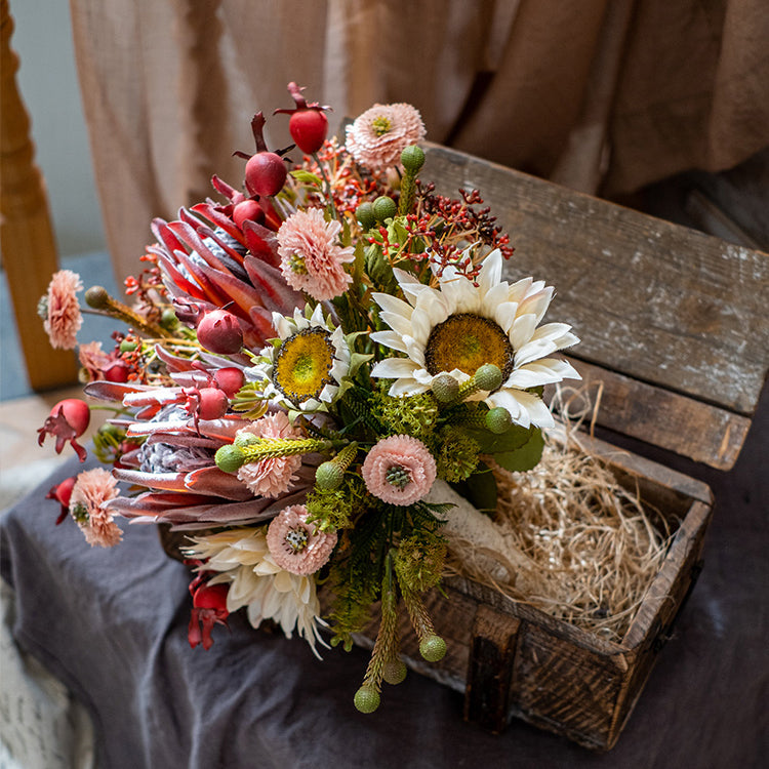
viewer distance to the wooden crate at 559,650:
89 cm.
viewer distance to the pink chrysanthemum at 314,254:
78 cm.
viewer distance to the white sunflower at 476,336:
80 cm.
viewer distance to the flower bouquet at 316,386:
78 cm.
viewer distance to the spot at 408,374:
79 cm.
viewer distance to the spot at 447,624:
93 cm.
